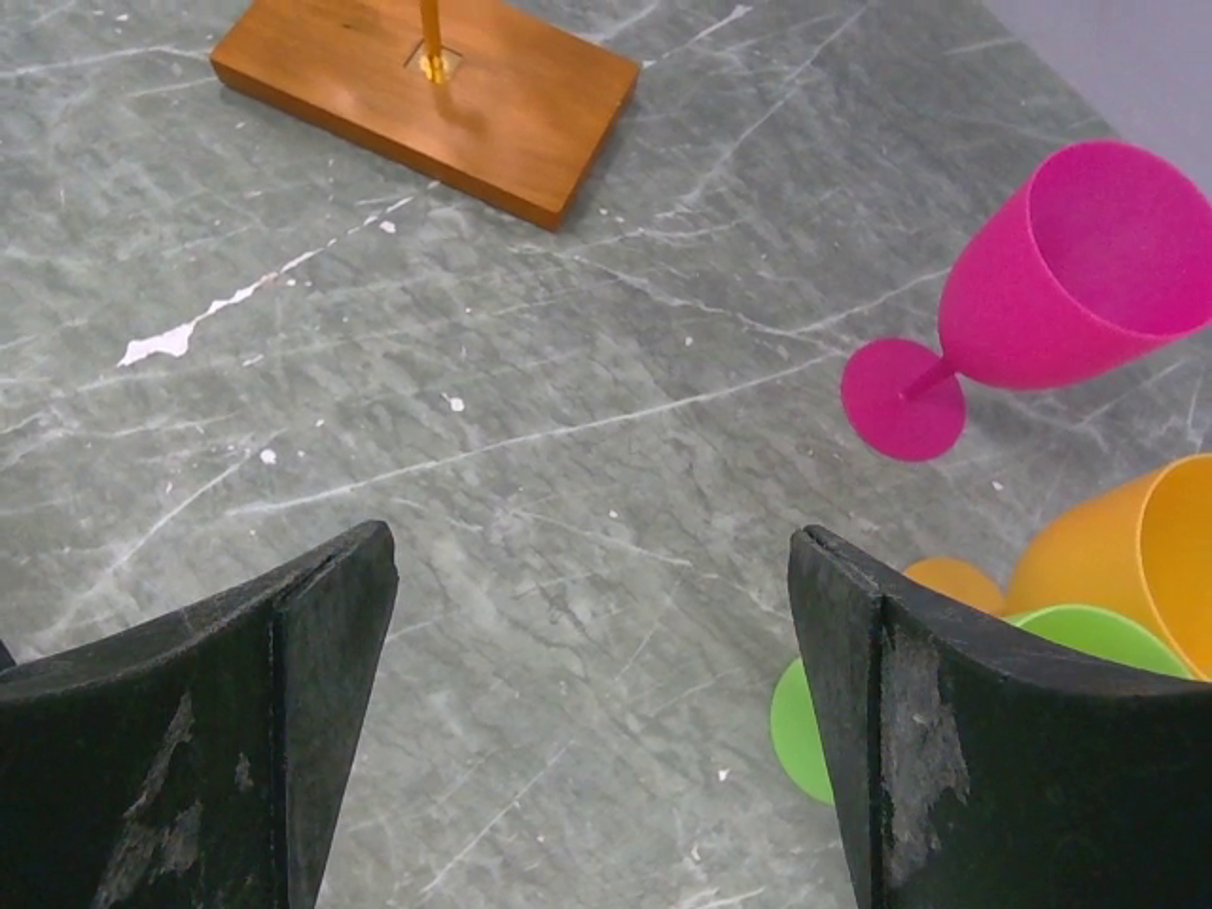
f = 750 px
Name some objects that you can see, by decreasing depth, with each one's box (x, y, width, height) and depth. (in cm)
brown wooden stand: [210, 0, 430, 231], 42.3 cm
pink plastic goblet: [841, 140, 371, 320], 31.3 cm

